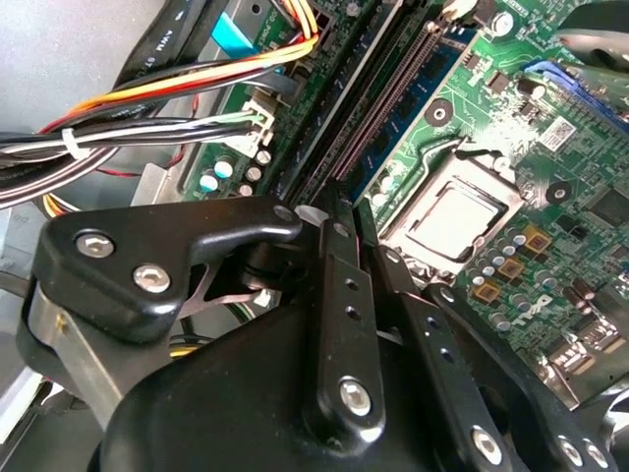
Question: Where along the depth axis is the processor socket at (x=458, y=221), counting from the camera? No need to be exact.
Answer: Looks like 19 cm.

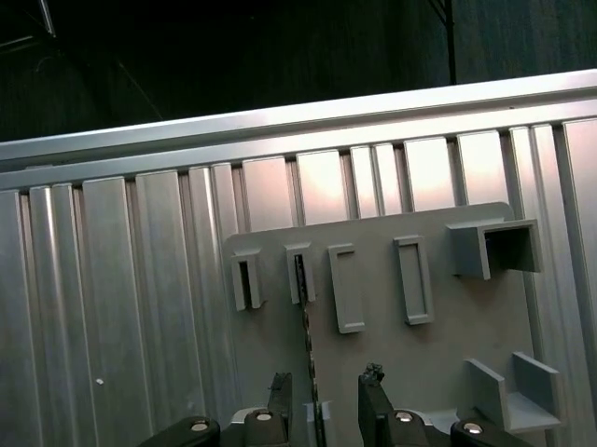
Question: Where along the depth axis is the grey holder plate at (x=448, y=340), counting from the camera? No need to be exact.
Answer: Looks like 26 cm.

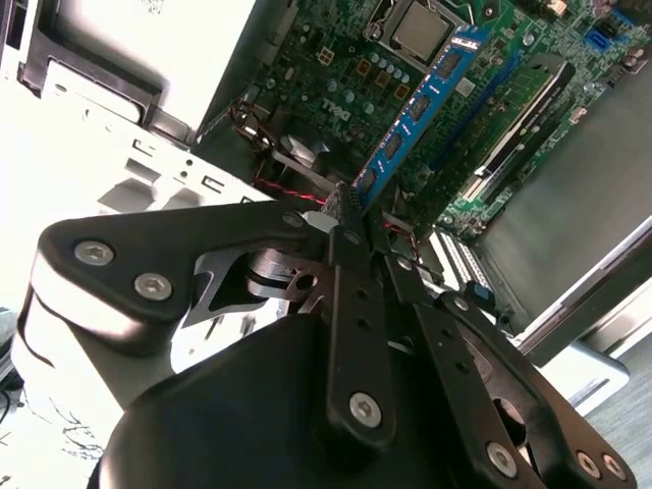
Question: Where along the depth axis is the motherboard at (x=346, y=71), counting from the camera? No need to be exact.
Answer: Looks like 32 cm.

